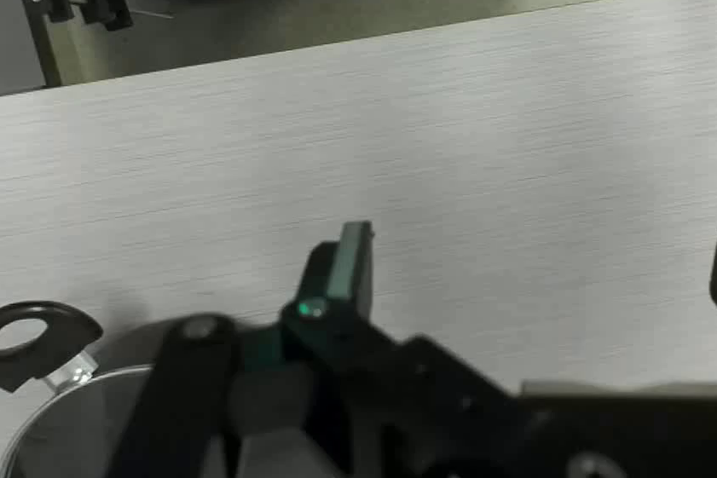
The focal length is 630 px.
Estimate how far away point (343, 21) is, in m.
1.330
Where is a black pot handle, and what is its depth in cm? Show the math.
Location: (60, 347)
Edge pixels: (10, 304), (54, 371)
Size in the image = √((54 − 10)² + (371 − 304)²) = 80 px
Real size ≈ 5.7 cm
Distance = focal length × real size ÷ size in the image = 630 × 5.7 ÷ 80 = 44.9 cm
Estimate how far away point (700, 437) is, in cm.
8.9
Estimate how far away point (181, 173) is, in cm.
52.3
